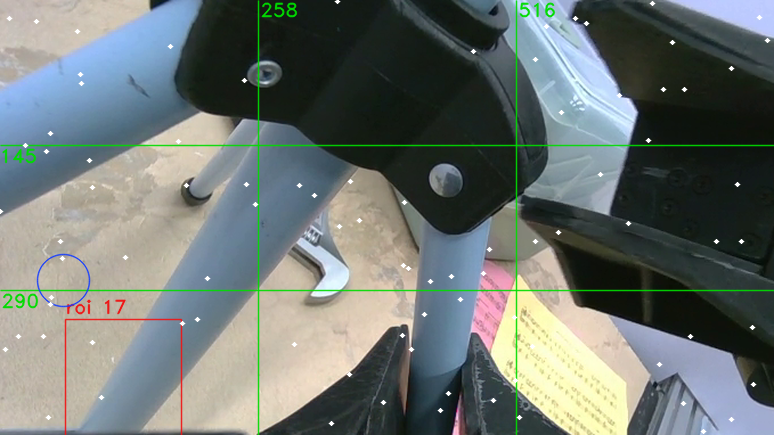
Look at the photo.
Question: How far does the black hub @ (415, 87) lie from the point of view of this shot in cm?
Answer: Somewhere near 7.4cm.

